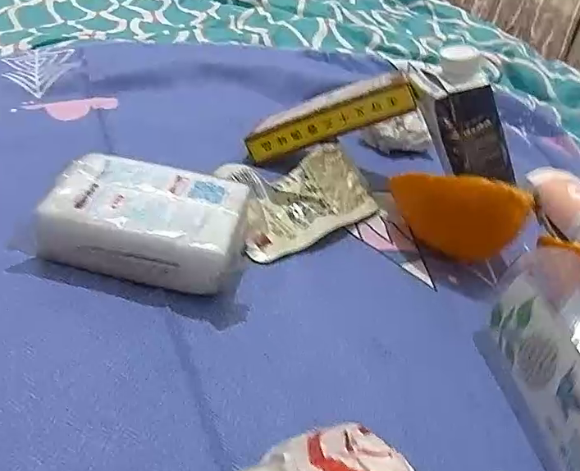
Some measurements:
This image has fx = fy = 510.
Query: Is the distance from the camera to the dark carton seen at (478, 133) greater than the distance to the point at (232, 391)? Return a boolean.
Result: True
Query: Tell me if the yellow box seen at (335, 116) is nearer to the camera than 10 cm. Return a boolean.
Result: False
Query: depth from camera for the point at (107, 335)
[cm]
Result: 20.2
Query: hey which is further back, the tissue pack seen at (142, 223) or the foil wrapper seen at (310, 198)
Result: foil wrapper
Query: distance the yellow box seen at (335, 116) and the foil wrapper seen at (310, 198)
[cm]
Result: 6.9
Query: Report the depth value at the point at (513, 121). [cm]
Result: 62.5
